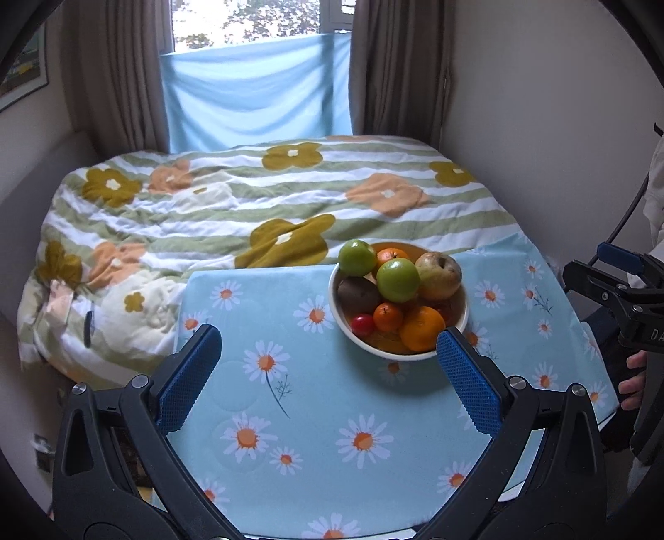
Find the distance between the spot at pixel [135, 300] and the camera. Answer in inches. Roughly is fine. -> 21 in
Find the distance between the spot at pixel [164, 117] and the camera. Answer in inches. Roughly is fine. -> 43 in
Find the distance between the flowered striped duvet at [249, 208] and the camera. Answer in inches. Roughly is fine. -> 32 in
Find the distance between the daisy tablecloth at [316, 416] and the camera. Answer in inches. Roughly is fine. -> 10 in
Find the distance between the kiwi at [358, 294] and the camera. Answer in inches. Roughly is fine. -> 13 in
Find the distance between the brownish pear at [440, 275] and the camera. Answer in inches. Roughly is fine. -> 12 in
